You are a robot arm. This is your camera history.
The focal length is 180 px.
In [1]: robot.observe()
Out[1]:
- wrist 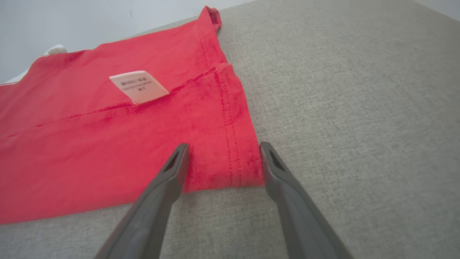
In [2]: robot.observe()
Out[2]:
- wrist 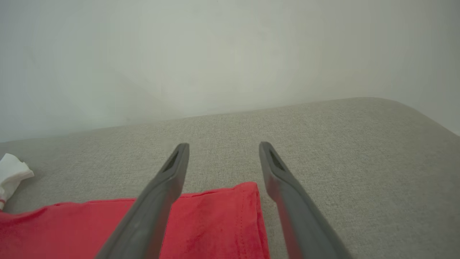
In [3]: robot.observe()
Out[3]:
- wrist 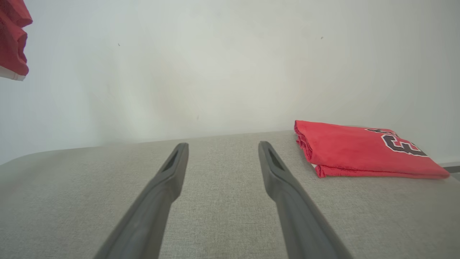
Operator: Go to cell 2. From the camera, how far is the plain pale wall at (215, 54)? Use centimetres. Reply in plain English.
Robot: The z-distance from the camera to the plain pale wall at (215, 54) is 38.1 centimetres.
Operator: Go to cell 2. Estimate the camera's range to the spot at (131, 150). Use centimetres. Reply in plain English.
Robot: The distance between the camera and the spot at (131, 150) comes out to 25.4 centimetres.
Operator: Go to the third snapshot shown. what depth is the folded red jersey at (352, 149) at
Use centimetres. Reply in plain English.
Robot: The folded red jersey at (352, 149) is at a depth of 29.2 centimetres.
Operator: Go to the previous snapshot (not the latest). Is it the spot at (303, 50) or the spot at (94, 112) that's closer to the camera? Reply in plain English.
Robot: Of the spot at (303, 50) and the spot at (94, 112), the shallower in depth is the spot at (303, 50).
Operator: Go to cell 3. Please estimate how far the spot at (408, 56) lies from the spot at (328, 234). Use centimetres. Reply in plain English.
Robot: The segment joining the spot at (408, 56) and the spot at (328, 234) has a length of 69.6 centimetres.
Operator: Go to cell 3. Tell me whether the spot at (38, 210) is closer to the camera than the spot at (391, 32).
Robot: yes
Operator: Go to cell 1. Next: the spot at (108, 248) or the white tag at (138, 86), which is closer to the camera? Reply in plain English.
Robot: Depth-wise, of the spot at (108, 248) and the white tag at (138, 86), the nearer is the spot at (108, 248).
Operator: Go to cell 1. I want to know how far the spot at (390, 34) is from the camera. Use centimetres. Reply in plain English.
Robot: From the lens, the spot at (390, 34) is about 16.3 centimetres away.
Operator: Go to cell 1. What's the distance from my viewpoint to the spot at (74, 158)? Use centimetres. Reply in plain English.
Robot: Looking through the camera, the spot at (74, 158) is about 13.6 centimetres away.
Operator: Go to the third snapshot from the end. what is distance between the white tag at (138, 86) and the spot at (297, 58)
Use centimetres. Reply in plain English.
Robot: The actual distance between the white tag at (138, 86) and the spot at (297, 58) is close to 14.1 centimetres.
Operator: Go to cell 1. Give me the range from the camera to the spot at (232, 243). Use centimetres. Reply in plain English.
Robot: From where the picture was taken, the spot at (232, 243) is about 9.3 centimetres away.
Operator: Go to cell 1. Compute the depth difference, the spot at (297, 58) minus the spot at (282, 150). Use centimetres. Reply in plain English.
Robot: The difference in camera distance, the spot at (297, 58) minus the spot at (282, 150), is 4.6 centimetres.
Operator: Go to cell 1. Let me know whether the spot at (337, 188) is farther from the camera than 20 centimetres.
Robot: no
